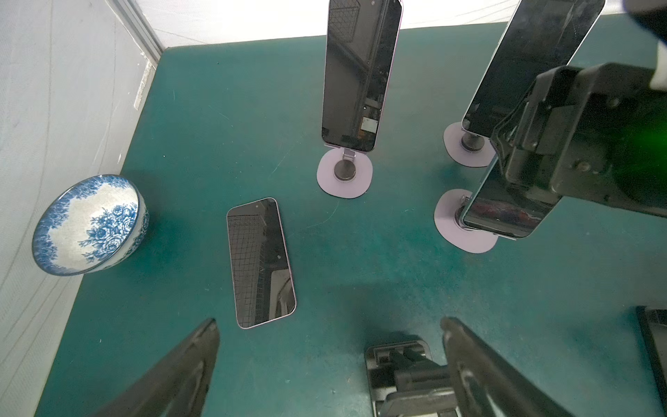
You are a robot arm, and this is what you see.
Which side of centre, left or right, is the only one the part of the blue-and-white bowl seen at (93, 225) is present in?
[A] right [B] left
[B] left

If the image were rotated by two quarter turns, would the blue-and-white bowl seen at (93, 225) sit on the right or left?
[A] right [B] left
[A] right

